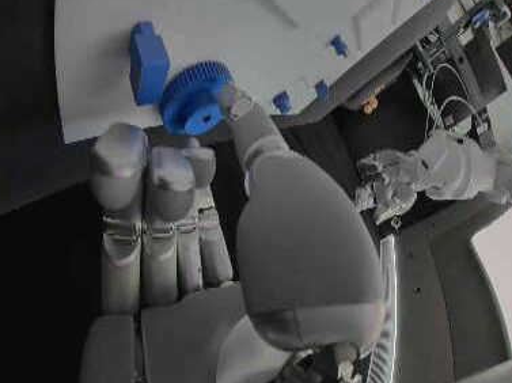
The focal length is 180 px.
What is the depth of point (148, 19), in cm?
6.7
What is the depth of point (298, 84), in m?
0.232
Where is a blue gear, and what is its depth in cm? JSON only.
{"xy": [190, 103], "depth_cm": 11.7}
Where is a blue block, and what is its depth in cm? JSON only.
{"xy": [150, 60], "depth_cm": 5.9}
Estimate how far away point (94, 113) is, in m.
0.092
